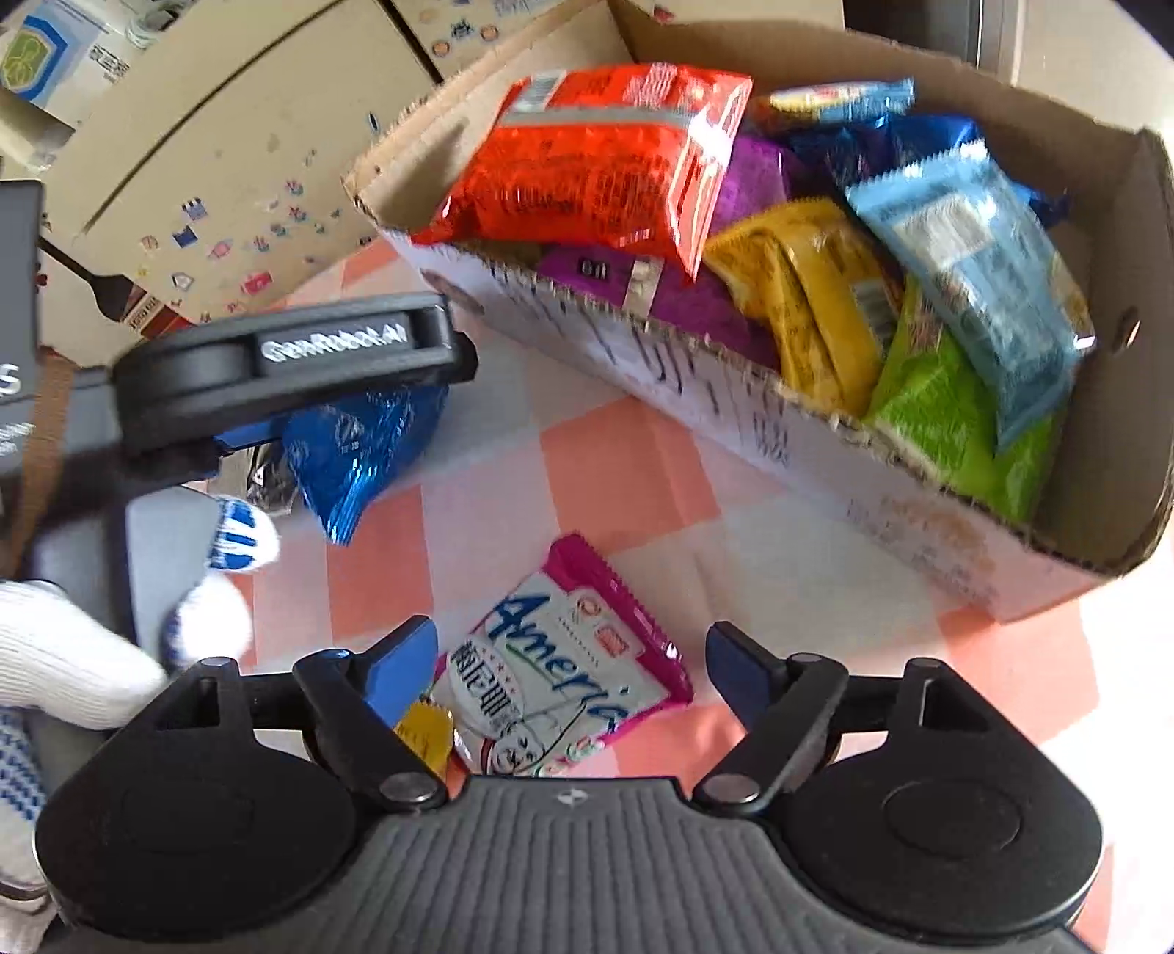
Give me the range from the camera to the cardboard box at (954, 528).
That's 4.0 inches.
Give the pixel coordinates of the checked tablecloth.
(660, 469)
